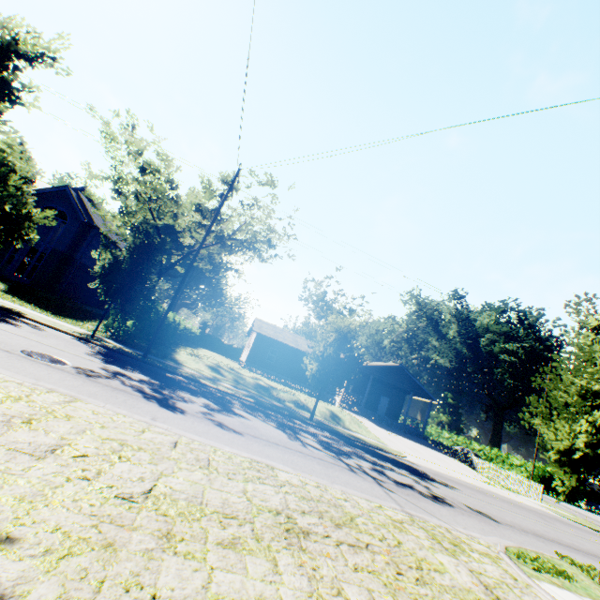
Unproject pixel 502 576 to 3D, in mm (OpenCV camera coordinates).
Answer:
(3634, 4943, 5371)

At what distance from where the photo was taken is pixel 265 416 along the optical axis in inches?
499

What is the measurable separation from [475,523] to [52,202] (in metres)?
34.6

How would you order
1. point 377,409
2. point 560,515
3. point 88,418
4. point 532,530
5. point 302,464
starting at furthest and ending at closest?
point 377,409, point 560,515, point 532,530, point 302,464, point 88,418

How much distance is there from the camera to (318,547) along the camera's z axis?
3.95 metres

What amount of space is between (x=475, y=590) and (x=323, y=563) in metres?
2.76

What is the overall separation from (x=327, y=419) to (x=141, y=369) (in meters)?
14.0

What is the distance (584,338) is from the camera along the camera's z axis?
9.06 meters

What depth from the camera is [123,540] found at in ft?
8.71

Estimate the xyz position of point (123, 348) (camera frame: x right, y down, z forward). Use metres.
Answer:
(-9.25, 2.53, 15.71)

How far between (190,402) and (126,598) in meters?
8.01

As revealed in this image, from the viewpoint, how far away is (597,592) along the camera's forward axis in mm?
6402

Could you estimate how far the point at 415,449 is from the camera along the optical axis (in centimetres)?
2350

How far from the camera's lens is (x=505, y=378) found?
61.3m

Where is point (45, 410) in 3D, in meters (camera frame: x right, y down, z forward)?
(-4.04, 1.75, 4.76)

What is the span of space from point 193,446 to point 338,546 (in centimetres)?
308

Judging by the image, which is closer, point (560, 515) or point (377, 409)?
point (560, 515)

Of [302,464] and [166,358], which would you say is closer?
[302,464]

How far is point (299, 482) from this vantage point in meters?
6.06

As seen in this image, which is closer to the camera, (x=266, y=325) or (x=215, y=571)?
(x=215, y=571)

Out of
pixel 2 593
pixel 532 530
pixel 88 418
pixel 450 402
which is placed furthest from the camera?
pixel 450 402

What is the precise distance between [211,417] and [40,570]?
6931 millimetres

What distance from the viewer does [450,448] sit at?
3181 cm
